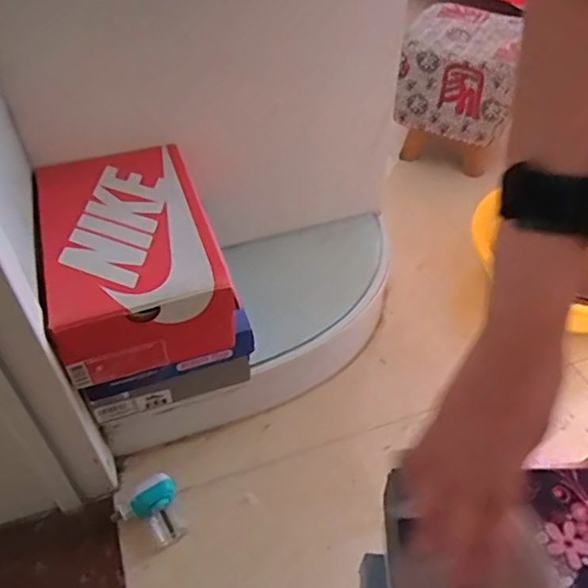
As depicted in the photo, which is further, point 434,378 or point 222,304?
point 434,378

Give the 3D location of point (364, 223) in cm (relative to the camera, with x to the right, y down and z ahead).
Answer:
(13.5, -13.5, 111.8)

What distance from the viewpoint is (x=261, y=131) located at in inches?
36.40

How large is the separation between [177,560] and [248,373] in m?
0.266

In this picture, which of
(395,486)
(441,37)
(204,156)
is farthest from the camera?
(441,37)

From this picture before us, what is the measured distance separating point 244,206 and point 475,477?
0.745 metres

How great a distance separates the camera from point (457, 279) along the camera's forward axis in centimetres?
125.0

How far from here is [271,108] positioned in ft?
2.947

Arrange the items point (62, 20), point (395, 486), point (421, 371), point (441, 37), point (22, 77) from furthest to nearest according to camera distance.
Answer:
point (441, 37), point (421, 371), point (22, 77), point (62, 20), point (395, 486)

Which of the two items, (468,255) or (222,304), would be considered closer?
(222,304)

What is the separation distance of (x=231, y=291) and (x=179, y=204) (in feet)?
0.622

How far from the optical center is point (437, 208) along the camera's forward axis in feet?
4.635

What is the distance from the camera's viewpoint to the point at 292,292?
1.098 meters

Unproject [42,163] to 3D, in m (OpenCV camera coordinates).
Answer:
(-0.348, -0.180, 0.806)

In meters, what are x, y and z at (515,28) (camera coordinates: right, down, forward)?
(0.482, -0.577, 1.268)

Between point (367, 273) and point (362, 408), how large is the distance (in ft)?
0.976

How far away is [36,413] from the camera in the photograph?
29.24 inches

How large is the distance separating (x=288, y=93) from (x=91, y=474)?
2.099 feet

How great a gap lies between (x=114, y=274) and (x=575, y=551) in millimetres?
534

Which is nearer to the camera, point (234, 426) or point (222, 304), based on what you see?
point (222, 304)

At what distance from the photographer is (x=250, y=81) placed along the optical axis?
2.707 feet

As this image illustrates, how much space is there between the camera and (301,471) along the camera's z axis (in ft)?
2.867

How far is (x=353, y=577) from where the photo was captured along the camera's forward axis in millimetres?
763
